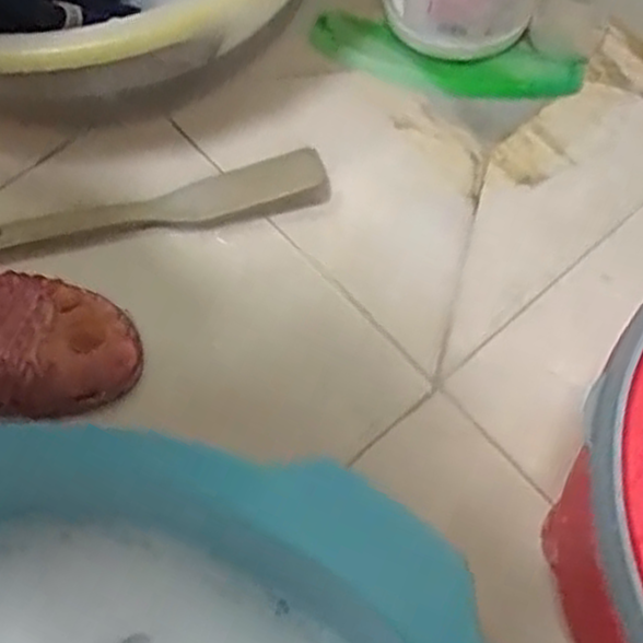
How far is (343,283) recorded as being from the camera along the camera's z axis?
55.7 cm

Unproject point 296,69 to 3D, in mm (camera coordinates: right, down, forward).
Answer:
(-19, -185, 624)

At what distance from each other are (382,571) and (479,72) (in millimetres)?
434

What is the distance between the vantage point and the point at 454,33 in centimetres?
60.4

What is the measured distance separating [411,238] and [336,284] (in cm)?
5.9

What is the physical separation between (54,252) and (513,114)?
331 mm

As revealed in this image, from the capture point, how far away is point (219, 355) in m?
0.558

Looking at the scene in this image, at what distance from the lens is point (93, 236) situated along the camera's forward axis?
564 mm

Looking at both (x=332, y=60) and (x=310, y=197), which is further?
(x=332, y=60)

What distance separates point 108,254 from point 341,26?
24.9 cm

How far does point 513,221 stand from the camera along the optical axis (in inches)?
22.28

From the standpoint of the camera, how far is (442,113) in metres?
0.617

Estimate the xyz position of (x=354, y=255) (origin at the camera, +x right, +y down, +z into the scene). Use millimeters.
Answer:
(22, -44, 565)

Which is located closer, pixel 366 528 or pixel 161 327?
pixel 366 528

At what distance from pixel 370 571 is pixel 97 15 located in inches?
13.40

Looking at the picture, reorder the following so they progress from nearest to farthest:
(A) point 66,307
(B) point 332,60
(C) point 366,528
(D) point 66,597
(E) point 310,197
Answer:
(C) point 366,528 < (D) point 66,597 < (A) point 66,307 < (E) point 310,197 < (B) point 332,60

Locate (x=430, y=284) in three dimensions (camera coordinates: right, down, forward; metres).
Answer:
(0.070, -0.024, 0.552)

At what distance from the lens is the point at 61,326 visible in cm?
51.0

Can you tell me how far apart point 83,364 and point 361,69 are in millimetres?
304

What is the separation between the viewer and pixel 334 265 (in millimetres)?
562

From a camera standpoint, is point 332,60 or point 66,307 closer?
point 66,307

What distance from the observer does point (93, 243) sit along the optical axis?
0.561 m

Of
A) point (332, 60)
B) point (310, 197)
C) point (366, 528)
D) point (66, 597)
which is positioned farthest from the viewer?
point (332, 60)
